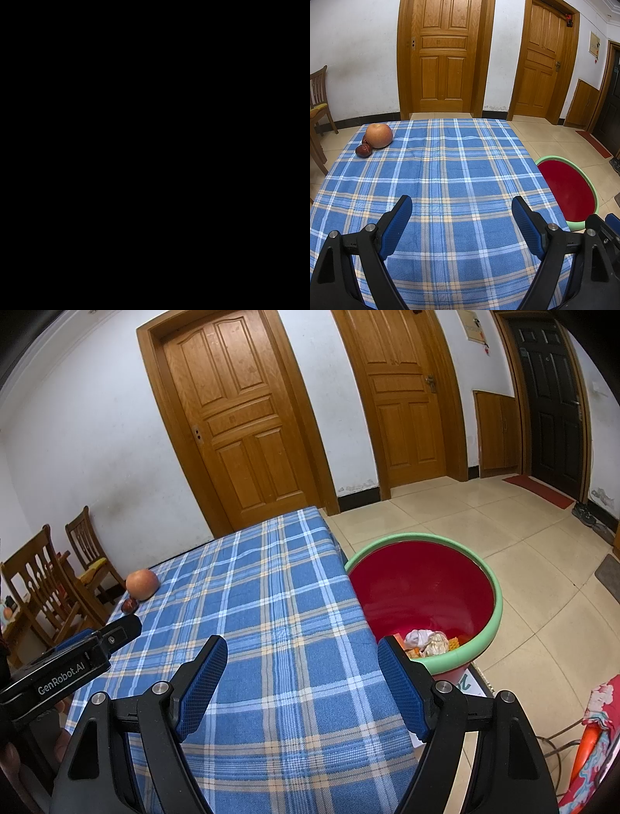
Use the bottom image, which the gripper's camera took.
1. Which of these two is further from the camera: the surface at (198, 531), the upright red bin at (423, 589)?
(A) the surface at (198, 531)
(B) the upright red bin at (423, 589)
A
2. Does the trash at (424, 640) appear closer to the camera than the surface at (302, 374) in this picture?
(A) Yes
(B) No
A
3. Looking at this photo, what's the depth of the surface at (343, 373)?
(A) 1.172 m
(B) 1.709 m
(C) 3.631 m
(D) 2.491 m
A
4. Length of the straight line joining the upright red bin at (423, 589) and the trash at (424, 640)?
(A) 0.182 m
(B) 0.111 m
B
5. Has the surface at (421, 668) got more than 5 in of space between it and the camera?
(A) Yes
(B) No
B
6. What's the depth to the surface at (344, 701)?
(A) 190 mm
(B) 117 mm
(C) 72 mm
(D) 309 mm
A
